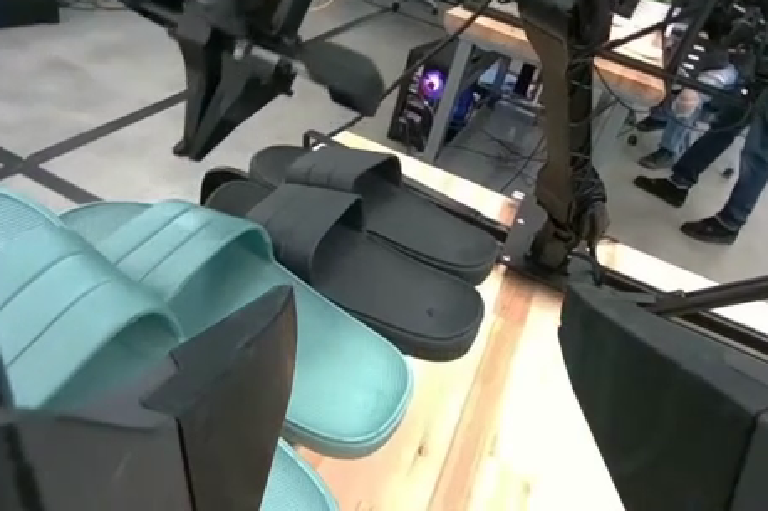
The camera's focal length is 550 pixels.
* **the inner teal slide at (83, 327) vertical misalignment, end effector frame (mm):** 70 down
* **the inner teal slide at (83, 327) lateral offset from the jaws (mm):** 140 to the left
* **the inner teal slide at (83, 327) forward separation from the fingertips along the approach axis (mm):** 105
